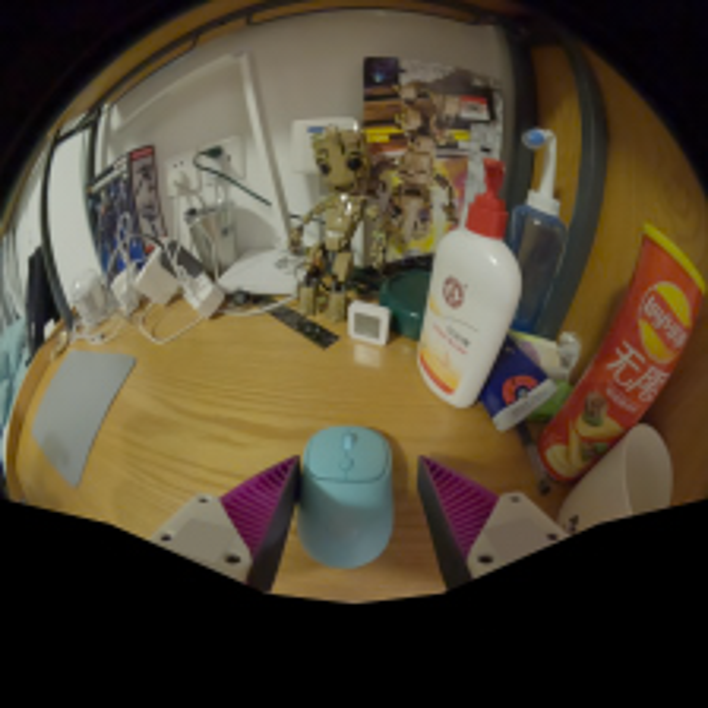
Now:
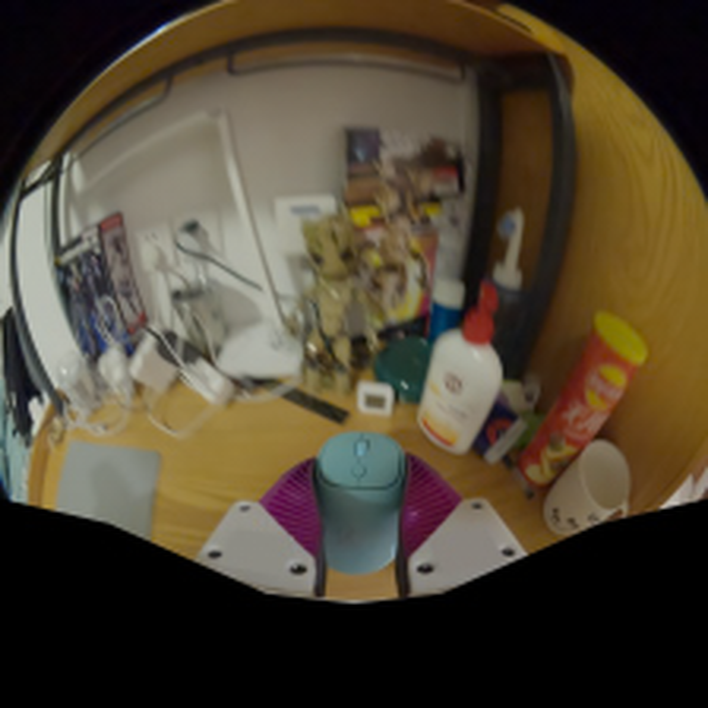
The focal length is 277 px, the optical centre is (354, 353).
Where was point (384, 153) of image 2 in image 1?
[403, 77]
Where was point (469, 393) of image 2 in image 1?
[473, 306]
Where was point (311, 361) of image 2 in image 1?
[307, 278]
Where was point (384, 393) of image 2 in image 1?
[378, 315]
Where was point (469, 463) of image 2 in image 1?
[472, 423]
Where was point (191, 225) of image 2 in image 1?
[214, 151]
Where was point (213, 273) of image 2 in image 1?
[231, 195]
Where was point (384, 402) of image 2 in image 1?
[377, 327]
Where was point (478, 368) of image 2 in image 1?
[488, 271]
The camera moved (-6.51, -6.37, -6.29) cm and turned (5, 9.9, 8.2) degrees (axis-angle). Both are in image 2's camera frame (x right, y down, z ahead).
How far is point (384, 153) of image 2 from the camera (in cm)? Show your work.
Match in image 1: (403, 77)
Lens distortion: too large to triangulate
Estimated depth ~ 29.7 cm
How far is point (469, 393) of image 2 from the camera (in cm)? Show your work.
Match in image 1: (473, 306)
Lens distortion: too large to triangulate
Estimated depth ~ 24.9 cm
